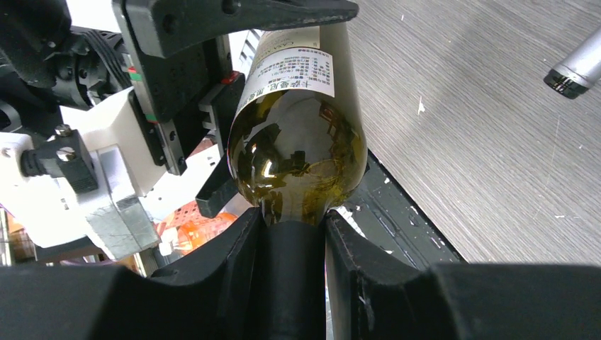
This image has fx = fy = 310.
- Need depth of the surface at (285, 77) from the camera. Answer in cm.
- Approximately 15.0 cm
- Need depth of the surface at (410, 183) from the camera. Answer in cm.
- Approximately 43.0 cm
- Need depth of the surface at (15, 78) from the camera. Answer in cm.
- Approximately 19.3 cm
